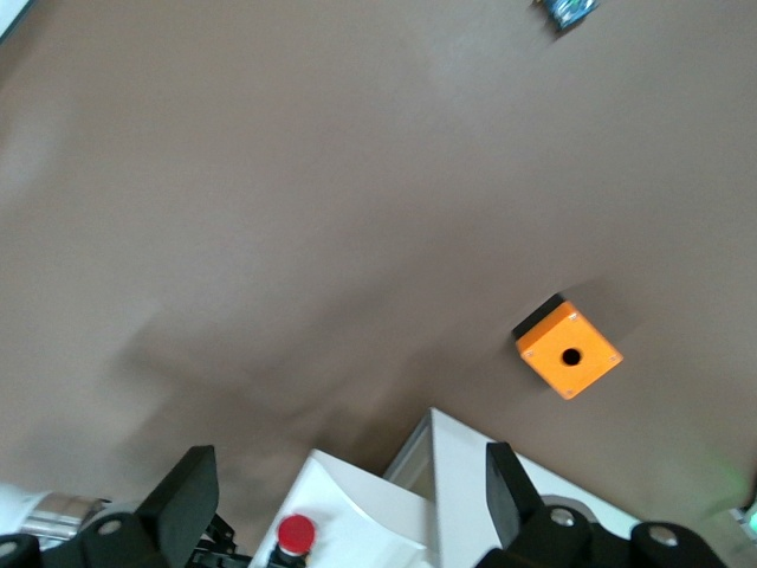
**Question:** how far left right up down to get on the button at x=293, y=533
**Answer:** 2.8 inches left and 8.2 inches down, then it's aligned.

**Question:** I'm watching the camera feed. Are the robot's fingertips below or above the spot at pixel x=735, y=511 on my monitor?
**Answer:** The robot's fingertips appear above the spot at pixel x=735, y=511 in the picture.

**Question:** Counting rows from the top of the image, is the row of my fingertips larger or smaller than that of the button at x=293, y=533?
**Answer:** The row number is smaller for the fingertips.

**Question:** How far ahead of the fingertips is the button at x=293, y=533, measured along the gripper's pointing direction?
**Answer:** 9.9 inches more.

